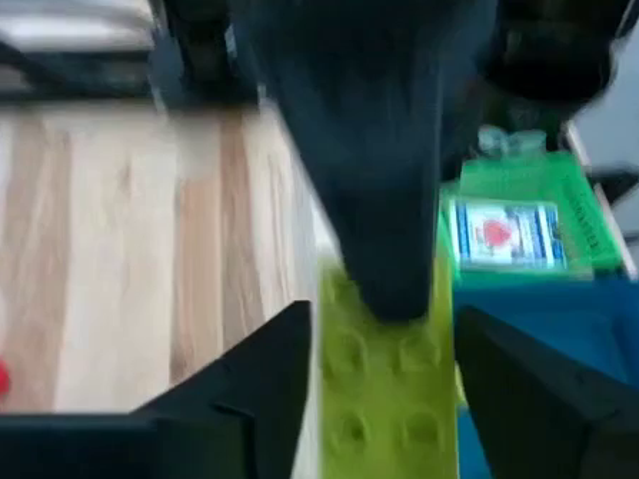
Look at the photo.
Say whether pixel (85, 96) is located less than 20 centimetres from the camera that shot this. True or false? false
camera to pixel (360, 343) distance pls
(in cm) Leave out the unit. 10.1
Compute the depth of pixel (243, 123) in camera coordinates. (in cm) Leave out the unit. 50.0
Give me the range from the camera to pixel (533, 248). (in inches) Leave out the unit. 16.7
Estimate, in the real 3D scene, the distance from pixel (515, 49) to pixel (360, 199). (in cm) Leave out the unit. 41.0
